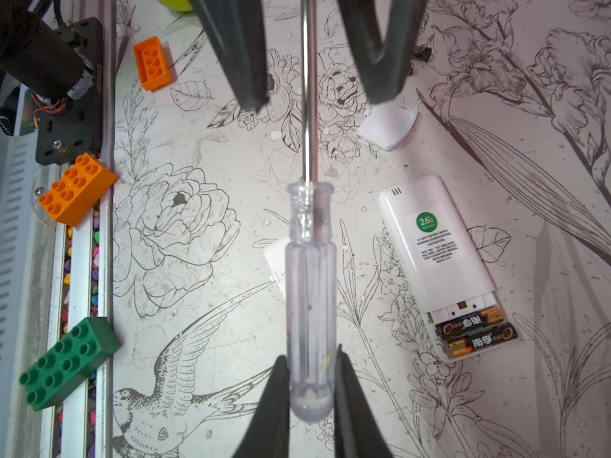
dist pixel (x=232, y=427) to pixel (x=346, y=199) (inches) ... 7.7
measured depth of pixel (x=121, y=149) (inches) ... 11.4
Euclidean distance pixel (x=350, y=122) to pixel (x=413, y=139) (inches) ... 2.5
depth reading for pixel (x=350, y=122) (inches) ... 10.1
